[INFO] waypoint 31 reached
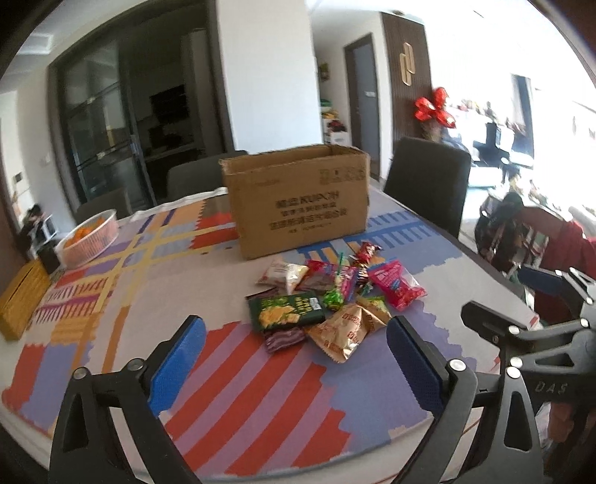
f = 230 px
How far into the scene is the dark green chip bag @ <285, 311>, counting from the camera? It's 26.4 centimeters away.
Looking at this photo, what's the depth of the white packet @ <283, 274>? Its depth is about 31.0 centimeters.
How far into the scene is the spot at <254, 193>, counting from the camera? I'd say 32.3 centimeters.
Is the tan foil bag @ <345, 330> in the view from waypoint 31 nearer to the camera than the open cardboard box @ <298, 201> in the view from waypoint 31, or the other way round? The closer one is the tan foil bag.
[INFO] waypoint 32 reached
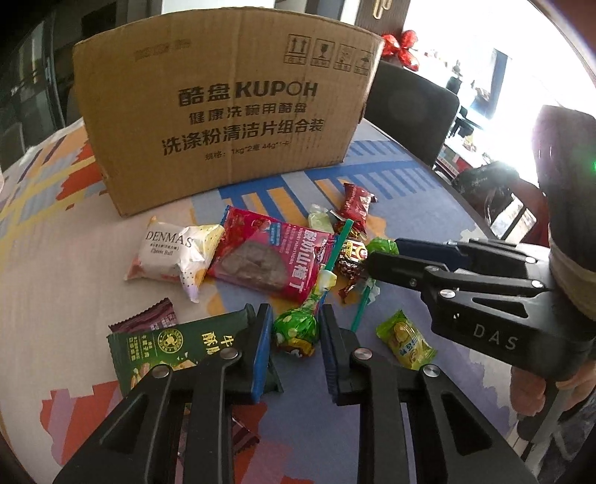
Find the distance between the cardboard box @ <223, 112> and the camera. Looks like 13.1 centimeters.
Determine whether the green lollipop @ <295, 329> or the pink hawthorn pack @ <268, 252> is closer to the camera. The green lollipop, by the look of it.
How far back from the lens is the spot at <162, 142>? It's about 12.4 centimeters away.
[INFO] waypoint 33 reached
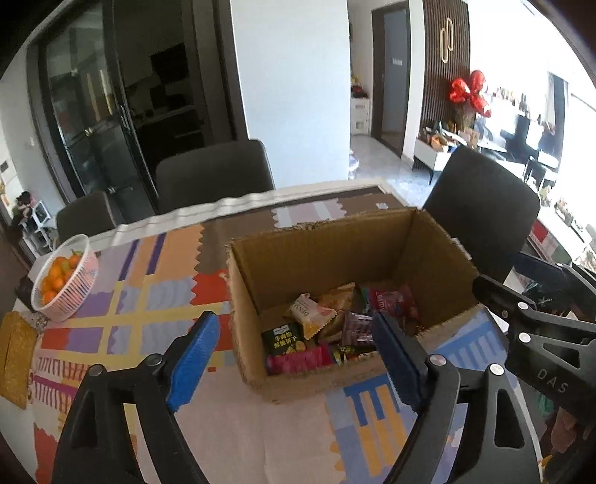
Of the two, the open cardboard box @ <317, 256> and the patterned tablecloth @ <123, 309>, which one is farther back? the patterned tablecloth
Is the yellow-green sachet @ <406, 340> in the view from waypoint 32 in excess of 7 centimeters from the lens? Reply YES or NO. YES
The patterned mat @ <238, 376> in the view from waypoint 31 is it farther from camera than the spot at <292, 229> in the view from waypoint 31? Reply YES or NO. NO
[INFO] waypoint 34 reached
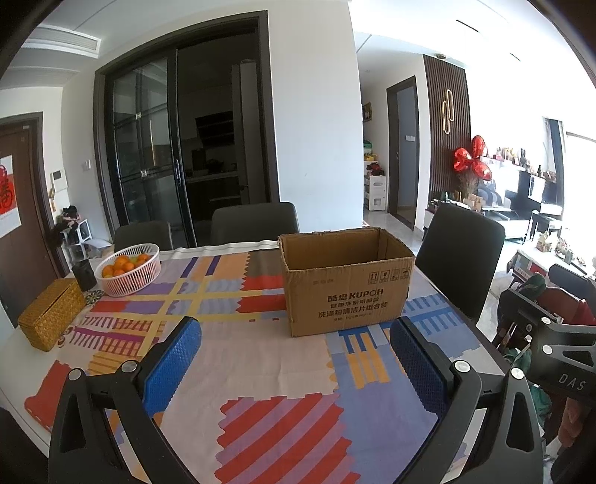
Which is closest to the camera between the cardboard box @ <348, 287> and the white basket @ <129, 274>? Should be the cardboard box.
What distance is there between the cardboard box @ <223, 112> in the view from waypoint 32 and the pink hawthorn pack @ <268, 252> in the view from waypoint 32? Looks like 10.3 centimeters.
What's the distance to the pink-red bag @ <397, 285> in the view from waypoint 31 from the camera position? Approximately 26.6 centimeters.
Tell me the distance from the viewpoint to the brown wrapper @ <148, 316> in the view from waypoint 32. I'd estimate 10.9 centimeters.
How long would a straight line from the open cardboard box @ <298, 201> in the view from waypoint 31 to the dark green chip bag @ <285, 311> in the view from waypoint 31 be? Approximately 17.2 centimeters.
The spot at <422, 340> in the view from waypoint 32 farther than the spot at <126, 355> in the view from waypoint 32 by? The gap is 3.7 centimeters.
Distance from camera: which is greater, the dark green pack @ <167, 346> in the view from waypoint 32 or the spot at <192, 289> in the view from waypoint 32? I'd go with the spot at <192, 289> in the view from waypoint 32.
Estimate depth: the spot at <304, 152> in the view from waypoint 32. Approximately 20.0 centimeters.
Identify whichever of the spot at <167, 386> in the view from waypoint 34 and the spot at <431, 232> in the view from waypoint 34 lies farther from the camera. Farther: the spot at <431, 232> in the view from waypoint 34
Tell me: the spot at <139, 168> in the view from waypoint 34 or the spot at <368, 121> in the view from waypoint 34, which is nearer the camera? The spot at <139, 168> in the view from waypoint 34 is the nearer one.
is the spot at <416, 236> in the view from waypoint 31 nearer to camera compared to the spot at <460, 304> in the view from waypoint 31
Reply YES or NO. NO
